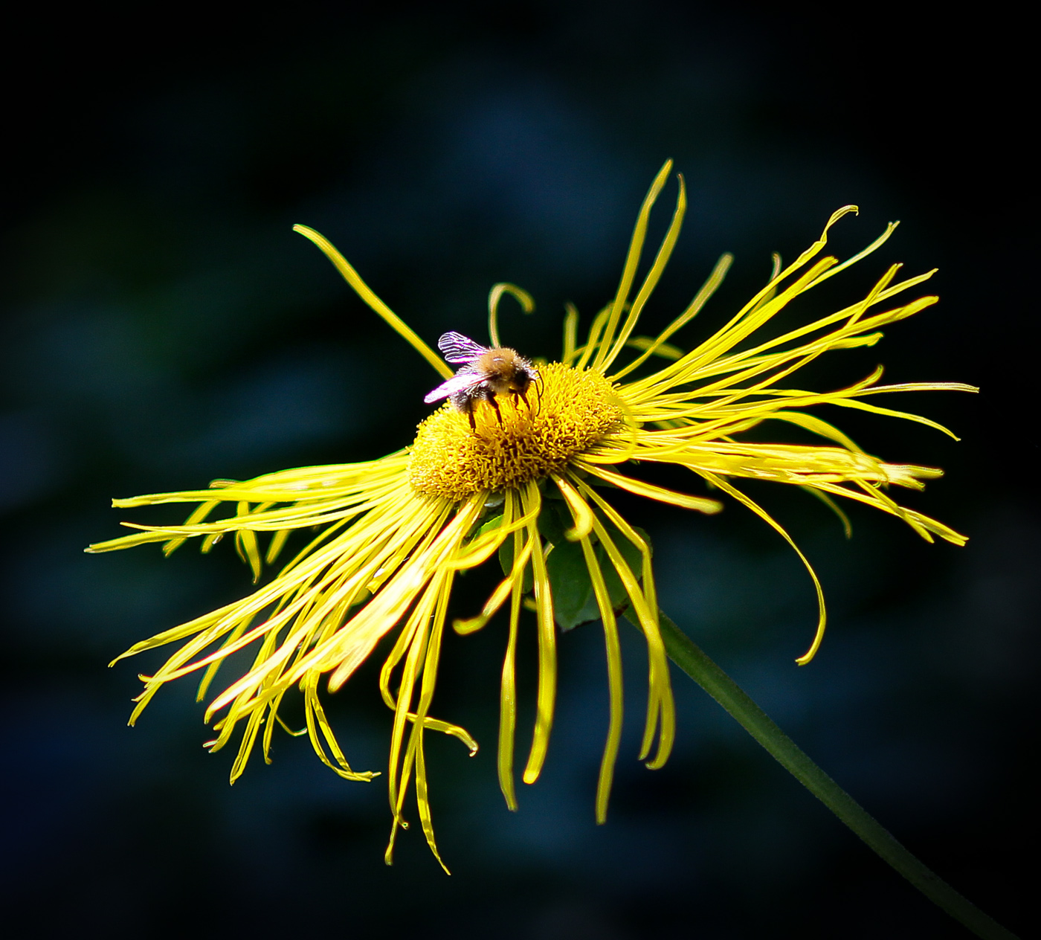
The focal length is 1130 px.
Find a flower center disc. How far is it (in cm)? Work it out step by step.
Position in the image: (512, 435)
Edge pixels: (408, 477), (616, 396)
Size in pixels = √((616 - 408)² + (477 - 396)²) = 223 px
Physical size ≈ 2.9 cm
Distance from the camera = focal length × physical size / size in pixels = 1130 × 2.9 / 223 = 14.7 cm
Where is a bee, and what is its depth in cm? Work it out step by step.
Position in the image: (481, 375)
Edge pixels: (431, 392), (537, 378)
Size in pixels = √((537 - 431)² + (392 - 378)²) = 107 px
Physical size ≈ 1.3 cm
Distance from the camera = focal length × physical size / size in pixels = 1130 × 1.3 / 107 = 13.7 cm
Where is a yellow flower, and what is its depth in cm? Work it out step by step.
Position in the image: (526, 512)
Edge pixels: (132, 718), (932, 300)
Size in pixels = √((932 - 132)² + (718 - 300)²) = 903 px
Physical size ≈ 11.3 cm
Distance from the camera = focal length × physical size / size in pixels = 1130 × 11.3 / 903 = 14.1 cm
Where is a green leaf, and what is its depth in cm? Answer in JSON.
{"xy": [570, 586], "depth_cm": 12.8}
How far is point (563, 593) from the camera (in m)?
0.127
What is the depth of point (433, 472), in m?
0.150
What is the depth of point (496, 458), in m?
0.143
